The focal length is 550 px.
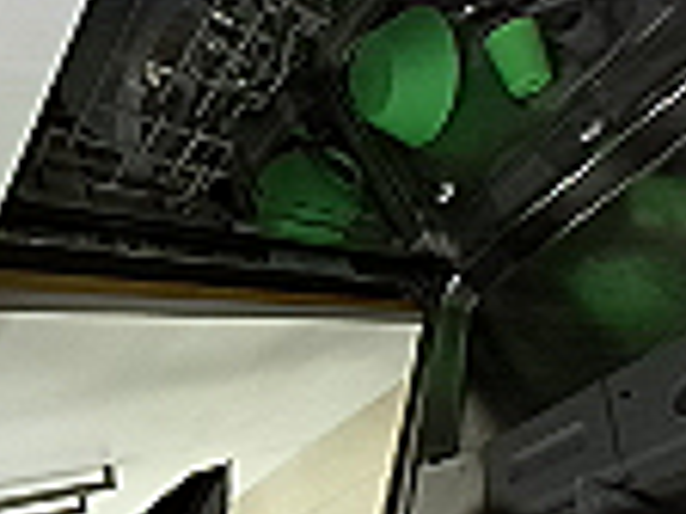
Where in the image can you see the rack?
(211, 107)

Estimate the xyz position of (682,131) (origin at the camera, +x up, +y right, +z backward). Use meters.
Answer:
(0.133, 0.359, -0.587)

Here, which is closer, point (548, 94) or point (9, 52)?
point (9, 52)

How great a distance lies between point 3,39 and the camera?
0.231m

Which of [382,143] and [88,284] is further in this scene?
[382,143]

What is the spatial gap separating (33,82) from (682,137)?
609 mm

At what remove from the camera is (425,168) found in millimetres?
869

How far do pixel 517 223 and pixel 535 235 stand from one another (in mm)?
27

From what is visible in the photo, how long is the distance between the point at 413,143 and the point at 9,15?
1.743 ft

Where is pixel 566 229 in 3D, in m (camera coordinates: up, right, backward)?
(0.034, 0.274, -0.682)

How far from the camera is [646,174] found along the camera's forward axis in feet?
2.027

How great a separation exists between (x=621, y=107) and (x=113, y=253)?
61.5 cm

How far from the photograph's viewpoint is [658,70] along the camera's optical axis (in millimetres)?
657

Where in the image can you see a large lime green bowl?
(401,82)

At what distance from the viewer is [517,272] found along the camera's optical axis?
71.5 centimetres

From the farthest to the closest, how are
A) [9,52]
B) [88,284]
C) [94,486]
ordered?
[94,486]
[88,284]
[9,52]

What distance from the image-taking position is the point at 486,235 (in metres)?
0.782

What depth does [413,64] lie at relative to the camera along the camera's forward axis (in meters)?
0.687

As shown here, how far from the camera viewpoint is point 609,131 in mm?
670
